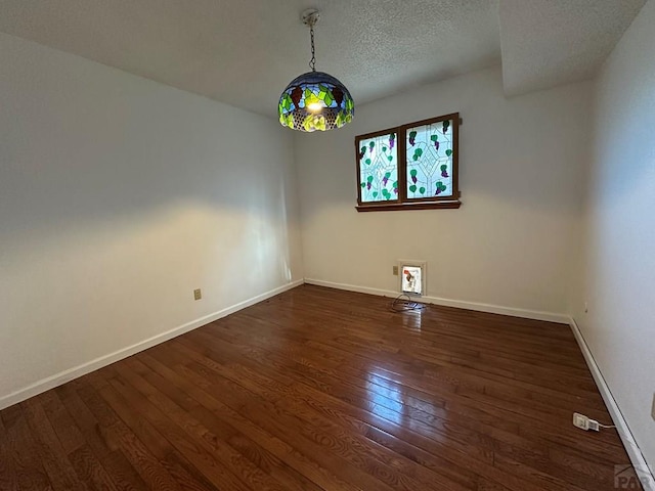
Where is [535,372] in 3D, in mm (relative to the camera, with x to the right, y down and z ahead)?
(1427, 873, 1881)

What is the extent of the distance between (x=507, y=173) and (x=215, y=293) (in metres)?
3.27

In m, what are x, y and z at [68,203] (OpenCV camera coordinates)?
(-1.94, -0.32, 2.05)

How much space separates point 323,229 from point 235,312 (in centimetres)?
162

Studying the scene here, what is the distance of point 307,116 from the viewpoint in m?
1.59

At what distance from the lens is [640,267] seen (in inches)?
50.8

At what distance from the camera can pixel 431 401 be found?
1.67 metres

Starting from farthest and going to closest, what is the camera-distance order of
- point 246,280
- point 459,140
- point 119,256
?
point 246,280, point 459,140, point 119,256

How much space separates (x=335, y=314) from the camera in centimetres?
306

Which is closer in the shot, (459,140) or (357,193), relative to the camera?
(459,140)

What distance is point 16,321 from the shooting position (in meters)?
1.87

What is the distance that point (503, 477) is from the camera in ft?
3.91

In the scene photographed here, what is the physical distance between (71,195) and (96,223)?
0.83ft

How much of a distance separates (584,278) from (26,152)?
13.8 feet

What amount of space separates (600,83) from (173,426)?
3.66 meters

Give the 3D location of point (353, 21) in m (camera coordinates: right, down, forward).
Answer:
(0.17, -1.49, 1.83)

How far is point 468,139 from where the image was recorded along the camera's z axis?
2787 millimetres

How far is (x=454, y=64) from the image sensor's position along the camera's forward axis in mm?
2510

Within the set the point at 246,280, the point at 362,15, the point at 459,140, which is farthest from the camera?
the point at 246,280

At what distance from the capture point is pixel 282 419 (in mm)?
1583

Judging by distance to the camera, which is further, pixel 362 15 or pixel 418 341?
pixel 418 341

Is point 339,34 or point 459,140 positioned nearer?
point 339,34

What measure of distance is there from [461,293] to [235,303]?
8.56 feet
